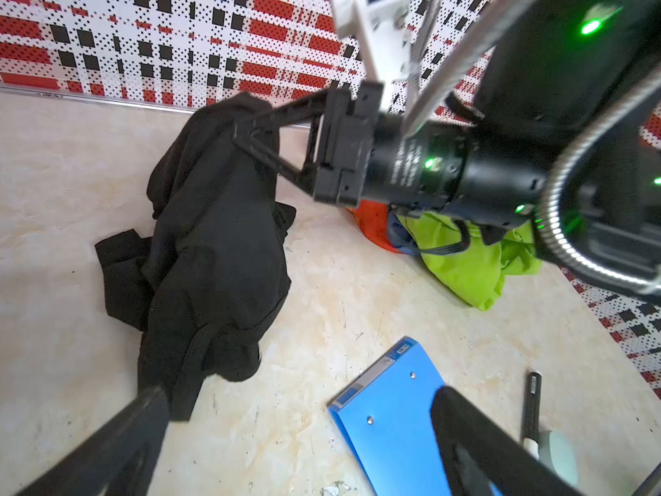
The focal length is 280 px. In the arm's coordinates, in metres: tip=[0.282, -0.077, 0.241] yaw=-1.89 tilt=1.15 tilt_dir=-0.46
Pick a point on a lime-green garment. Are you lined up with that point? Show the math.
Lime-green garment: at (473, 273)
Going straight down, the gripper lands at: (226, 453)
Error right in the picture ~ 0.340 m
Error up in the picture ~ 0.214 m
Picture right, in the arm's axes = (cos(yaw), sin(yaw)) = (cos(-1.89), sin(-1.89)) = (-0.314, -0.949)
Picture up, in the arm's axes = (-sin(yaw), cos(yaw)) = (0.949, -0.314)
Move = error right * picture right + error up * picture up = 0.340 * (-0.314, -0.949) + 0.214 * (0.949, -0.314) = (0.096, -0.390) m
New position = tip + move = (0.282, -0.077) + (0.096, -0.390) = (0.378, -0.467) m
Length of the move = sqrt(0.096**2 + (-0.390)**2) = 0.402 m
Lined up (within 0.02 m)? 0.402 >= 0.02, so no
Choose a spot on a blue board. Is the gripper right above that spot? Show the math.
Blue board: at (393, 445)
Going straight down, the gripper lands at: (226, 453)
Error right in the picture ~ 0.182 m
Error up in the picture ~ 0.008 m
Picture right, in the arm's axes = (cos(yaw), sin(yaw)) = (cos(-1.89), sin(-1.89)) = (-0.314, -0.949)
Picture up, in the arm's axes = (-sin(yaw), cos(yaw)) = (0.949, -0.314)
Move = error right * picture right + error up * picture up = 0.182 * (-0.314, -0.949) + 0.008 * (0.949, -0.314) = (-0.050, -0.175) m
New position = tip + move = (0.282, -0.077) + (-0.050, -0.175) = (0.232, -0.252) m
Length of the move = sqrt((-0.050)**2 + (-0.175)**2) = 0.182 m
Lined up (within 0.02 m)? 0.182 >= 0.02, so no
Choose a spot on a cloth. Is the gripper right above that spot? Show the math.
Cloth: at (195, 284)
Going straight down, the gripper lands at: (226, 453)
Error right in the picture ~ -0.052 m
Error up in the picture ~ 0.102 m
Picture right, in the arm's axes = (cos(yaw), sin(yaw)) = (cos(-1.89), sin(-1.89)) = (-0.314, -0.949)
Picture up, in the arm's axes = (-sin(yaw), cos(yaw)) = (0.949, -0.314)
Move = error right * picture right + error up * picture up = -0.052 * (-0.314, -0.949) + 0.102 * (0.949, -0.314) = (0.113, 0.017) m
New position = tip + move = (0.282, -0.077) + (0.113, 0.017) = (0.395, -0.060) m
Length of the move = sqrt(0.113**2 + 0.017**2) = 0.114 m
Lined up (within 0.02 m)? 0.114 >= 0.02, so no
